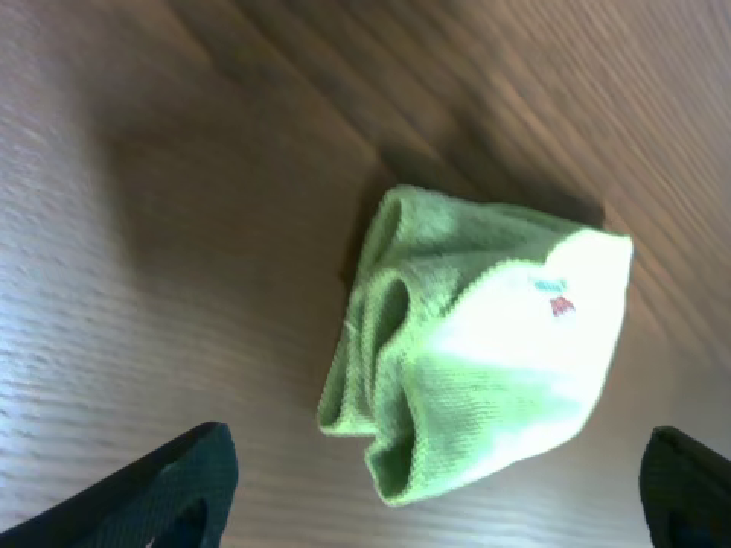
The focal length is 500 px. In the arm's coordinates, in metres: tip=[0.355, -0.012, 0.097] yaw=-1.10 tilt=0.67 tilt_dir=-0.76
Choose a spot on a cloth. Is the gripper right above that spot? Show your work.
Cloth: at (488, 297)
Spot straight below the gripper: (251, 306)
Gap right in the picture: about 0.065 m
Gap up in the picture: about 0.006 m
Picture right, in the arm's axes = (cos(yaw), sin(yaw)) = (cos(-1.10), sin(-1.10)) = (0.454, -0.891)
Picture up, in the arm's axes = (-sin(yaw), cos(yaw)) = (0.891, 0.454)
Move = gap right * picture right + gap up * picture up = 0.065 * (0.454, -0.891) + 0.006 * (0.891, 0.454) = (0.035, -0.055) m
Target = tip + move = (0.355, -0.012) + (0.035, -0.055) = (0.390, -0.067) m
Distance to move = sqrt(0.035^2 + (-0.055)^2) = 0.065 m
Lined up (within 0.02 m)? 0.065 >= 0.02, so no
